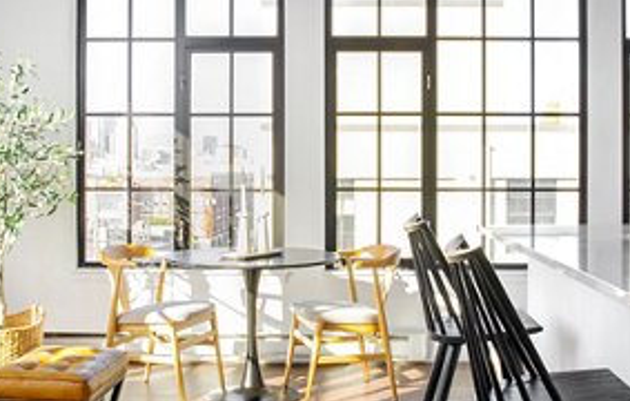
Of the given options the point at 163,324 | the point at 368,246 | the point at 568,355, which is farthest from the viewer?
the point at 368,246

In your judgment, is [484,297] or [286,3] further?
[286,3]

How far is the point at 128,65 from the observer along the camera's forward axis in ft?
20.7

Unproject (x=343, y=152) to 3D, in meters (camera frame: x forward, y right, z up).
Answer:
(6.25, 0.20, 0.33)

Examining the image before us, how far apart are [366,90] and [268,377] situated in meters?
2.05

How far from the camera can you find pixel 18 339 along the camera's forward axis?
521 centimetres

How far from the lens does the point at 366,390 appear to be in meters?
5.14

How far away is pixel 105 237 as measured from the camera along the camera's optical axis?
633 cm

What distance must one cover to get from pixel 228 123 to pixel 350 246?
1.18m

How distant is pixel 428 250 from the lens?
321 cm

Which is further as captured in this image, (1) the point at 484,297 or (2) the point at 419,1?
(2) the point at 419,1

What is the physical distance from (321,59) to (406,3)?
70cm

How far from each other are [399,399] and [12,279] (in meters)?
2.89

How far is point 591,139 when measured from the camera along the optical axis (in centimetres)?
621

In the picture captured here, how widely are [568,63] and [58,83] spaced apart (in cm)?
348

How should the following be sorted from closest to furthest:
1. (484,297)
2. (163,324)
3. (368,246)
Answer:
(484,297), (163,324), (368,246)

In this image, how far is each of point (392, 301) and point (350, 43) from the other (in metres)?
1.76

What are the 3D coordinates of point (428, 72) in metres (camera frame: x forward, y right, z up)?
(6.24, 0.77, 0.87)

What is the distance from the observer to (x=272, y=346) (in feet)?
19.9

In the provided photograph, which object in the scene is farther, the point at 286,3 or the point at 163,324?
the point at 286,3

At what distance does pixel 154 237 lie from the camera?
6.28 meters

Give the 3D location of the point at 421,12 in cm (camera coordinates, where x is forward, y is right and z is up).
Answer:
(625, 73, 128)

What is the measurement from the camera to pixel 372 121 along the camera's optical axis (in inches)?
246
